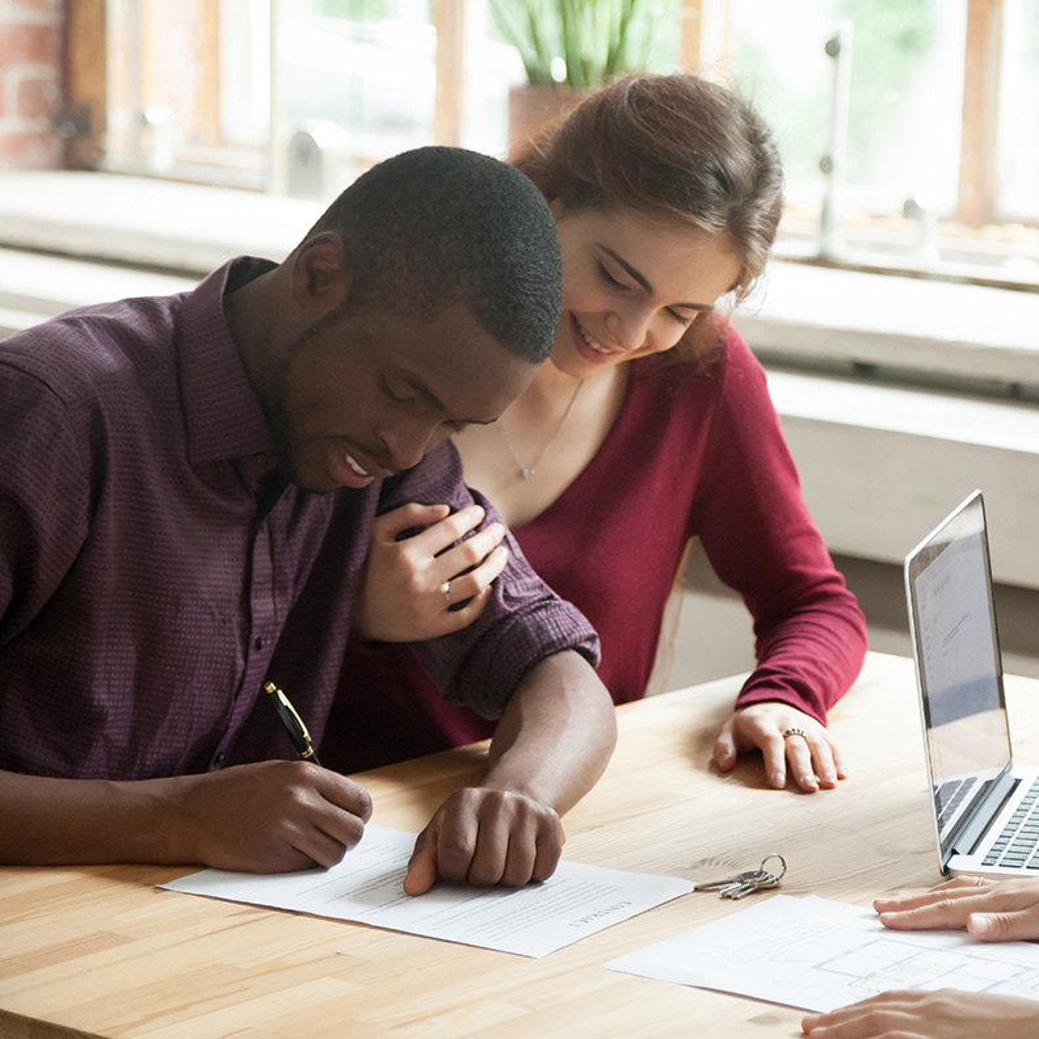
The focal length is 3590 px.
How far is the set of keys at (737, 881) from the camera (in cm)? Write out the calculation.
Endpoints: (696, 891), (783, 856)
Physical size ≈ 7.4 cm
Size in pixels = √((783 − 696)² + (891 − 856)²) = 94 px
Depth = focal length × physical size ÷ size in pixels = 3590 × 7.4 ÷ 94 = 282.6 cm
